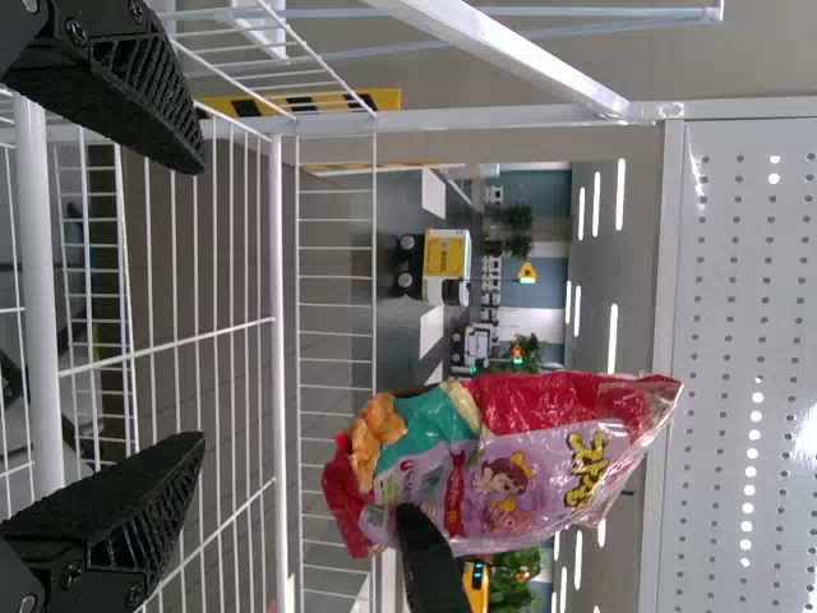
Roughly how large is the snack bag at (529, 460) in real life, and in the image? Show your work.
Physical span: about 20.5 cm
Edge pixels: (323, 475), (643, 453)
Span in pixels = sqrt((643 - 323)^2 + (475 - 453)^2) = 321 px
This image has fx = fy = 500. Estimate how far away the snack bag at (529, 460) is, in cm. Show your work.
Distance = focal length * physical span / span in pixels = 500 * 20.5 / 321 = 31.9 cm
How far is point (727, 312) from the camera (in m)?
0.406
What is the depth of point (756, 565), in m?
0.421
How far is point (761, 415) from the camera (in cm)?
40.9
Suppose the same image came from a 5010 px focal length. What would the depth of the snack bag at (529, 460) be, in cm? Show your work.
Distance = focal length * physical span / span in pixels = 5010 * 20.5 / 321 = 320.0 cm
